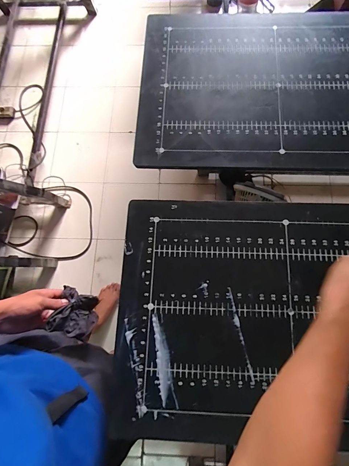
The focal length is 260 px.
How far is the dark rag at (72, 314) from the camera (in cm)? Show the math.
Edges: (69, 286), (51, 332)
Physical span ~ 10.8 cm
Span in pixels = sqrt((69 - 51)**2 + (332 - 286)**2) = 49 px
Distance from the camera = focal length * physical span / span in pixels = 260 * 10.8 / 49 = 57.3 cm
